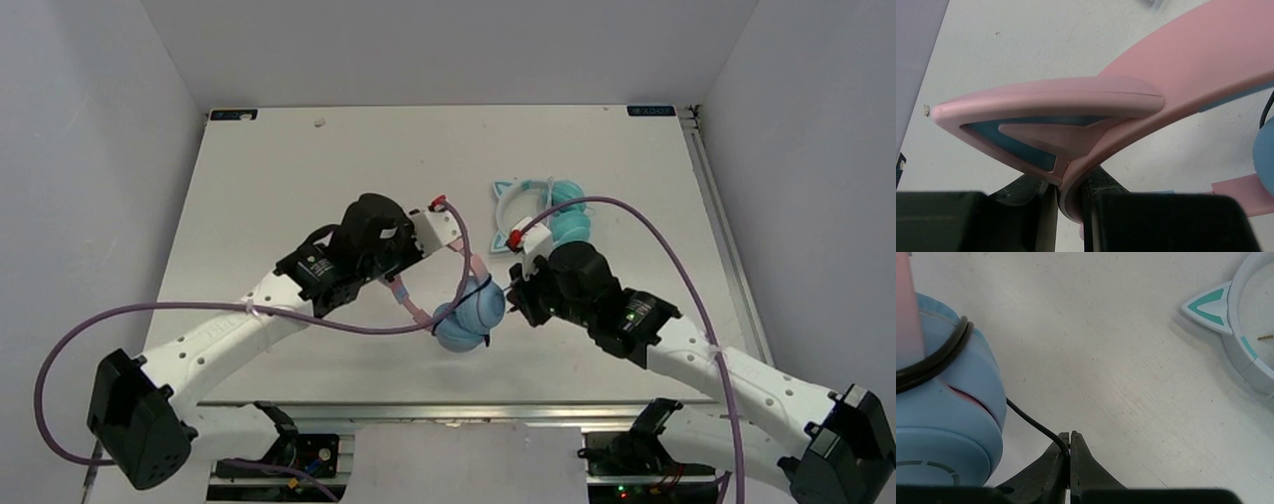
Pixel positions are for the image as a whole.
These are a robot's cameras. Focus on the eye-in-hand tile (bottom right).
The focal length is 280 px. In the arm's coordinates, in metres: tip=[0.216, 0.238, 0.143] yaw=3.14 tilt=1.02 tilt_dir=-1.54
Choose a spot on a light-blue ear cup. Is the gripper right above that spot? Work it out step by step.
Light-blue ear cup: pixel (918, 425)
Spot straight below the gripper: (1083, 441)
Gap right in the picture ≈ -0.048 m
Gap up in the picture ≈ 0.004 m
Picture right, in the arm's axes = (cos(yaw), sin(yaw)) = (cos(3.14), sin(3.14)) = (-1.000, 0.002)
Picture up, in the arm's axes = (-sin(yaw), cos(yaw)) = (-0.002, -1.000)
Move = gap right × picture right + gap up × picture up = -0.048 × (-1.000, 0.002) + 0.004 × (-0.002, -1.000) = (0.048, -0.004) m
Goal = tip + move = (0.216, 0.238) + (0.048, -0.004) = (0.264, 0.234) m
Distance to move = √(0.048² + (-0.004)²) = 0.048 m
Lined up (within 0.02 m)? 0.048 ≥ 0.02, so no
